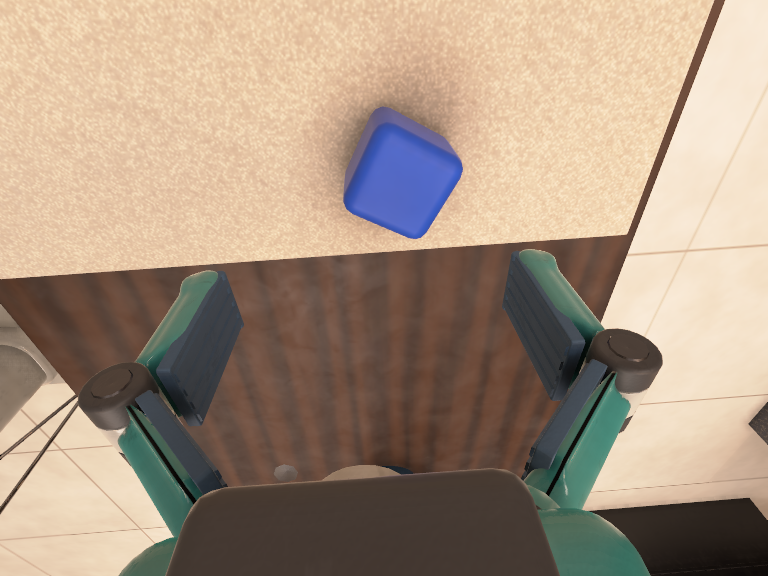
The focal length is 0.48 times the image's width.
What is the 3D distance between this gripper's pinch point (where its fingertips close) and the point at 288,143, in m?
0.130

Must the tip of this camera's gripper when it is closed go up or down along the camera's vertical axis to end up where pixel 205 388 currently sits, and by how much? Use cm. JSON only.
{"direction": "down", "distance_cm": 2.9}

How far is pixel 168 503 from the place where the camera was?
2.94 inches

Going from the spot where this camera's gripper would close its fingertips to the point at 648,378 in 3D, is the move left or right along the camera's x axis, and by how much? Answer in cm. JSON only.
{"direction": "right", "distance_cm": 6.4}

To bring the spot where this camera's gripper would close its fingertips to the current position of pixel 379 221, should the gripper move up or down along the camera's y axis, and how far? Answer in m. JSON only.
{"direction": "up", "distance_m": 0.035}

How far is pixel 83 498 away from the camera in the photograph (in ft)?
4.655

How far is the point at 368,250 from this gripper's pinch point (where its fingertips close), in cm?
13.3

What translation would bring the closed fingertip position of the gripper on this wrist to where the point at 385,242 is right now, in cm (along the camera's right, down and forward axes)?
(0.6, -3.1, 12.7)

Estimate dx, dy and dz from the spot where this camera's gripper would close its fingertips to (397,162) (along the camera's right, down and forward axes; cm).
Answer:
(1.1, -6.0, 4.5)

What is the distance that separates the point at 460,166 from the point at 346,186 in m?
0.058

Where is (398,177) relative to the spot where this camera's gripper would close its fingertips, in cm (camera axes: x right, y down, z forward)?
(1.2, -5.4, 4.9)

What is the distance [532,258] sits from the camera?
12.2 centimetres

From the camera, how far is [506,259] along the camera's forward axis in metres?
0.374

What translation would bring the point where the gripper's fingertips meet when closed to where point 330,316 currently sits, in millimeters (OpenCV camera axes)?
(-52, 30, 268)

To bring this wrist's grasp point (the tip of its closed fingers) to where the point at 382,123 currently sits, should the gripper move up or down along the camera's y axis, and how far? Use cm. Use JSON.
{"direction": "up", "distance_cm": 7.6}

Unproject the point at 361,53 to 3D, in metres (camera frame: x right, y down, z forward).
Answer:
(-0.012, -0.121, 0.197)

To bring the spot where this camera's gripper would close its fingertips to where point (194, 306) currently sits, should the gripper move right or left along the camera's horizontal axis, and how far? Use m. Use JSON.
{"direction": "left", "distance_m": 0.051}

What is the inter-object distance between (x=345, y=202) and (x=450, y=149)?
0.196ft

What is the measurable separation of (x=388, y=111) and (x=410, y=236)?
6.5 centimetres

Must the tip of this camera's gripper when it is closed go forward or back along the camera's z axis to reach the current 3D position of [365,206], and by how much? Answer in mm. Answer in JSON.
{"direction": "forward", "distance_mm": 57}
